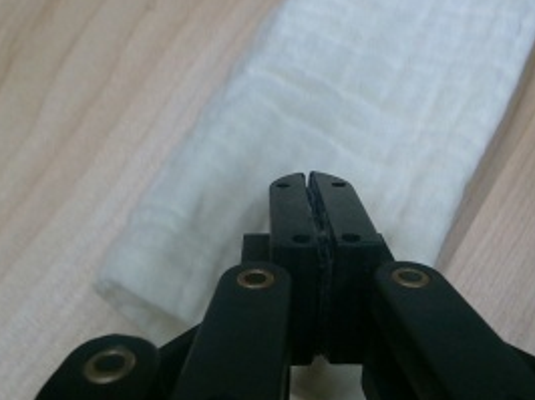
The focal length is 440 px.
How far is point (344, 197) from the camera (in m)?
0.098
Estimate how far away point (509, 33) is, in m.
0.140
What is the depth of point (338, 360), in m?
0.083
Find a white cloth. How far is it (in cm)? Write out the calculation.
Position in the image: (365, 93)
Edge pixels: (233, 72), (449, 226)
Apparent size = √((449 − 233)² + (226 − 72)²) = 265 px
True size ≈ 8.0 cm
Depth = focal length × true size / apparent size = 440 × 8.0 / 265 = 13.3 cm
